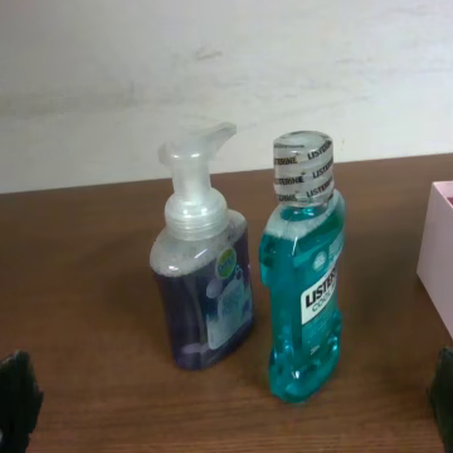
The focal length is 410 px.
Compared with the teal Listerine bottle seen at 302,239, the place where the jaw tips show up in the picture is lower.
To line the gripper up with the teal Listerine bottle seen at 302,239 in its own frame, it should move 3.4 centimetres right and 2.6 centimetres down.
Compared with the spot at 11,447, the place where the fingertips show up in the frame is higher.
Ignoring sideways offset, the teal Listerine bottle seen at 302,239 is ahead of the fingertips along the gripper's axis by 11.6 centimetres.
